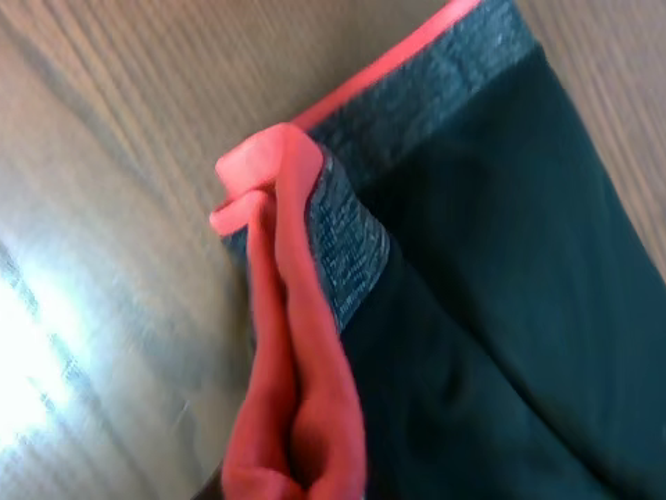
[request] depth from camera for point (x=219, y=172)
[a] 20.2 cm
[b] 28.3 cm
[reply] a
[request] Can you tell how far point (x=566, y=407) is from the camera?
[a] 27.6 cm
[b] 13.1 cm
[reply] a
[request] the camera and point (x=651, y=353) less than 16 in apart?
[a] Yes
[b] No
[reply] a
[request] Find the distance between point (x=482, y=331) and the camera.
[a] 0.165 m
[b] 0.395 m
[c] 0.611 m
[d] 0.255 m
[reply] d
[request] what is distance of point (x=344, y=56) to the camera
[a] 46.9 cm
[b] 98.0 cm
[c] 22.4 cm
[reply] c
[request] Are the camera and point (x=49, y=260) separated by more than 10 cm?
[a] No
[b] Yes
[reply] b
